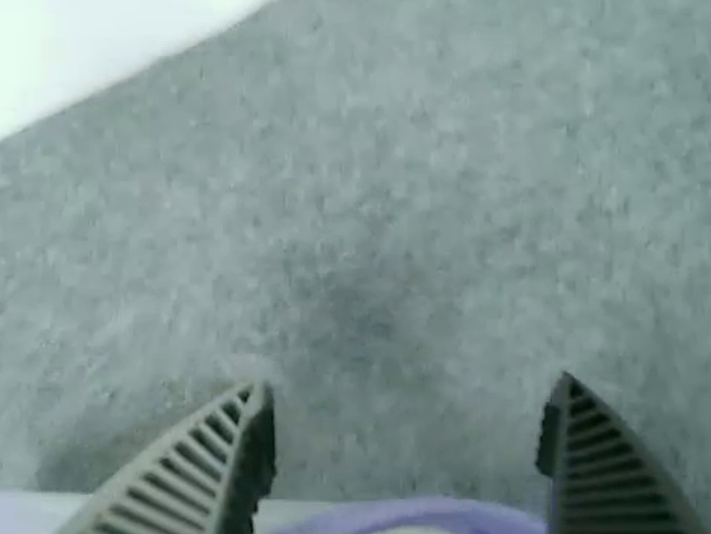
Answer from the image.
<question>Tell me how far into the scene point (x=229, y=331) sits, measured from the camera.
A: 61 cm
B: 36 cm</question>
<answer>B</answer>
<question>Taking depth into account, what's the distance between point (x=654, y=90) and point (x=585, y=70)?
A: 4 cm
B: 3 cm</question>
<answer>A</answer>
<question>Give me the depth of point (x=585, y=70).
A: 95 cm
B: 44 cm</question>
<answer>B</answer>
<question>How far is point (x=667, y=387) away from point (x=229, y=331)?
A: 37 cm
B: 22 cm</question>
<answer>B</answer>
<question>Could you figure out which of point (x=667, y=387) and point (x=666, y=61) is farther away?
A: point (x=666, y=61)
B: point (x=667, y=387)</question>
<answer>A</answer>
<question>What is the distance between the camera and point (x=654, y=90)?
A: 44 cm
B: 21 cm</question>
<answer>A</answer>
